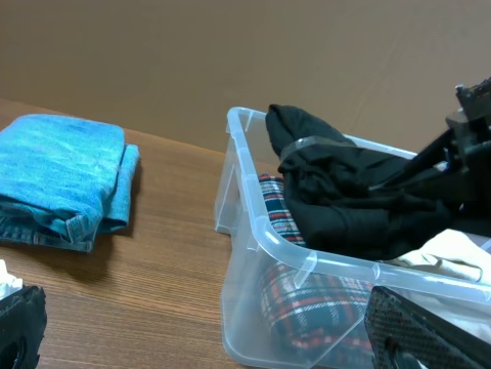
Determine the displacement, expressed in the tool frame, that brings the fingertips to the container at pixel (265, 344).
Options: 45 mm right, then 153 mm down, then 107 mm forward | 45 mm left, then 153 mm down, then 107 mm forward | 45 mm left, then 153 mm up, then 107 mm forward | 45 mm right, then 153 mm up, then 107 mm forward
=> 45 mm right, then 153 mm down, then 107 mm forward
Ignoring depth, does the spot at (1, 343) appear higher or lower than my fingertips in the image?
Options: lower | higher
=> lower
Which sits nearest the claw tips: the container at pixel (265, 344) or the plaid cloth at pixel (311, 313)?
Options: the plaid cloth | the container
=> the plaid cloth
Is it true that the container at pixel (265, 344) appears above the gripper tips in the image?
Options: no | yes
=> no
